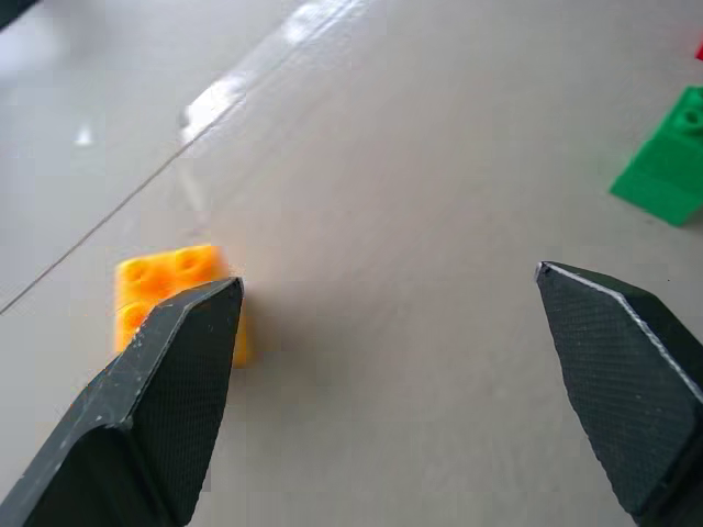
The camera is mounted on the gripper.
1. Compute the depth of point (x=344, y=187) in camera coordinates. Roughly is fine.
19 cm.
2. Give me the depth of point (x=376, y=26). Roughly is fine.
It's 25 cm away.
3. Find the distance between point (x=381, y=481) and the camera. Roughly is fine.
That's 14 cm.
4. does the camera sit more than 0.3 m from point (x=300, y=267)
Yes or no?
No
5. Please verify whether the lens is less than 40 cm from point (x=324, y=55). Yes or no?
Yes
